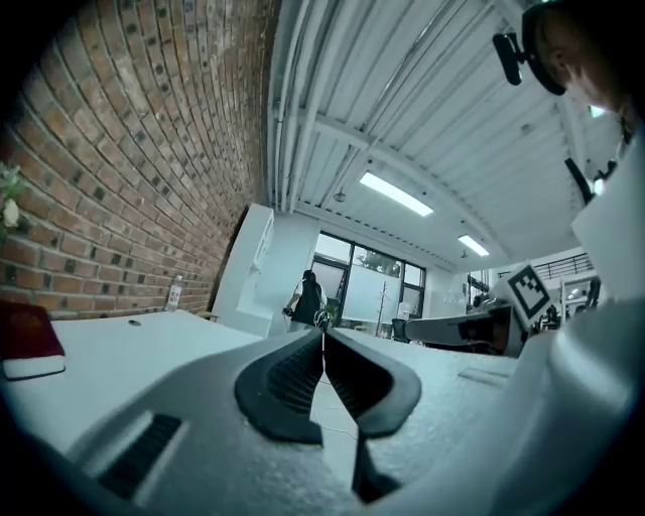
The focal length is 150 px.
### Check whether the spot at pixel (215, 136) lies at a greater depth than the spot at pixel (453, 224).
no

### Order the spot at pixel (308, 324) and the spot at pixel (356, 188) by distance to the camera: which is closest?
the spot at pixel (308, 324)

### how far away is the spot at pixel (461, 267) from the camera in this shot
4.06m

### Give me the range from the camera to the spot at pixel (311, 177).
2.51m

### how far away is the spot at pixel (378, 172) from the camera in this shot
2.04m

